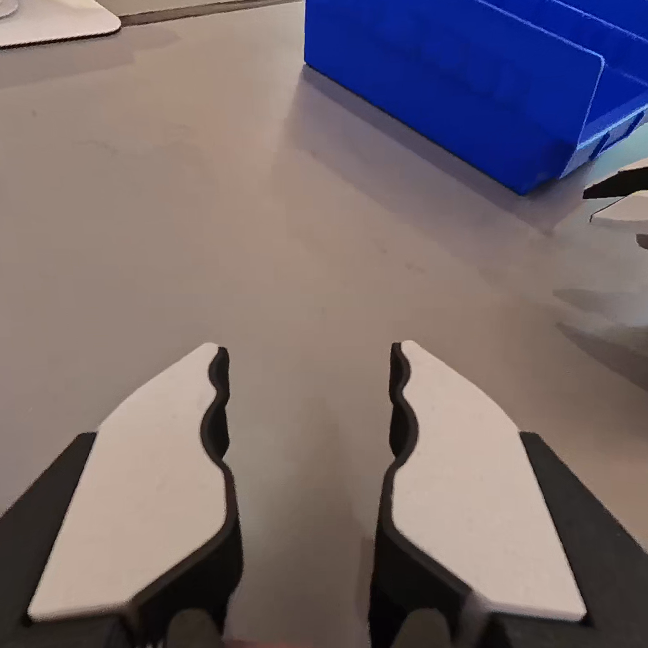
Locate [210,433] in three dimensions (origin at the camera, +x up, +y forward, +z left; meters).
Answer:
(-0.024, 0.091, 0.024)

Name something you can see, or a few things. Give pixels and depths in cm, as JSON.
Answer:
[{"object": "bare grey table", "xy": [128, 222], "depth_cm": 28.4}]

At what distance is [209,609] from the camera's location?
0.07 meters

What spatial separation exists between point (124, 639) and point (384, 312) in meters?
0.23

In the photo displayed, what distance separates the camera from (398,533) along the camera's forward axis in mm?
67

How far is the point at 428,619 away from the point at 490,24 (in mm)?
389

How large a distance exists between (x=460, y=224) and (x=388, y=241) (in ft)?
0.22

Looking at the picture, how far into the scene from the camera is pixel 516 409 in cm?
23.7

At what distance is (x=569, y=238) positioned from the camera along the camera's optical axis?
359mm

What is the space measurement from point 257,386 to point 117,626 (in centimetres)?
16.5

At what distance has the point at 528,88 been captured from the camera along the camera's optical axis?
0.34 metres

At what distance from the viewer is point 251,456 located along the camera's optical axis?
0.19 m

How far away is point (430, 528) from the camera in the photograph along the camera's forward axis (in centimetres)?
6.8

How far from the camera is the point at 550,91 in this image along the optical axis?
13.14 inches

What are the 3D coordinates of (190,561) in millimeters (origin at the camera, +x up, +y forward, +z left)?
(-36, 62, 20)
